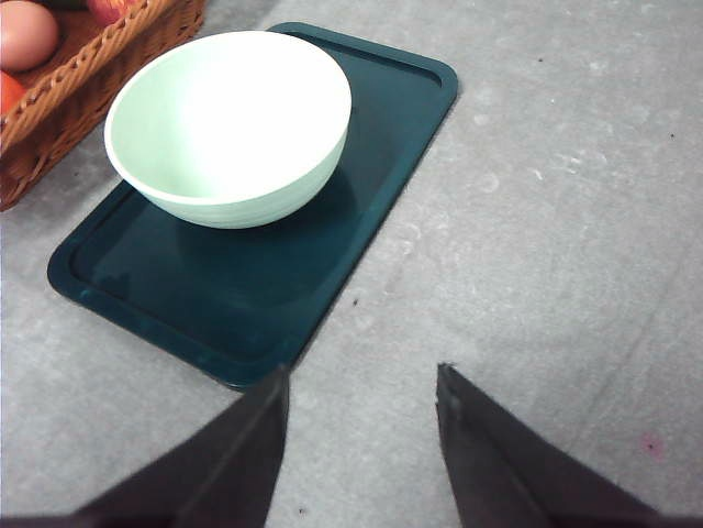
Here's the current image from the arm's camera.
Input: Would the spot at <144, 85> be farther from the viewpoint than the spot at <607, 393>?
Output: yes
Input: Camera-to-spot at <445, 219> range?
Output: 0.303 m
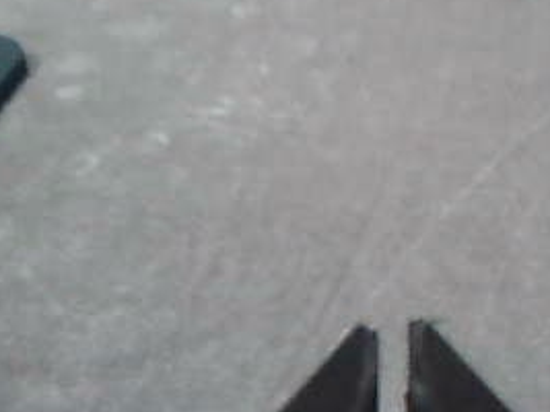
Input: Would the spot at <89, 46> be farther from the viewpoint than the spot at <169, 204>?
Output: yes
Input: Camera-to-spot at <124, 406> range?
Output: 0.276 m
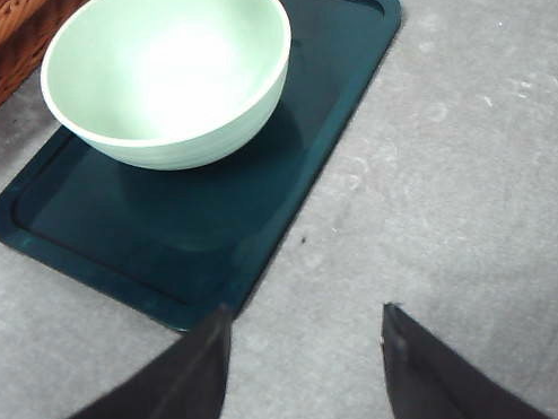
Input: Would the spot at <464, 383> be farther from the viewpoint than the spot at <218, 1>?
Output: no
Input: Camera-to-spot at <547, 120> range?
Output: 0.296 m
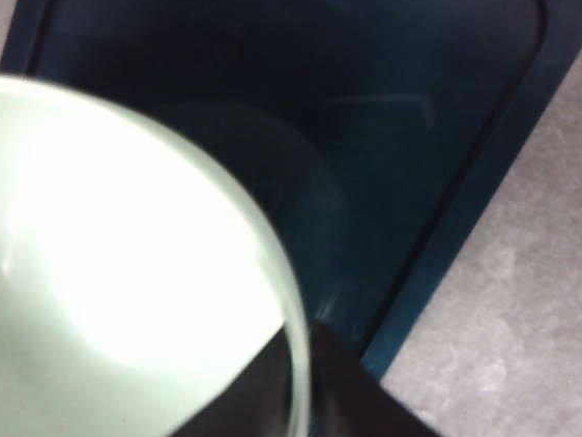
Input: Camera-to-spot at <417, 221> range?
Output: 0.145 m
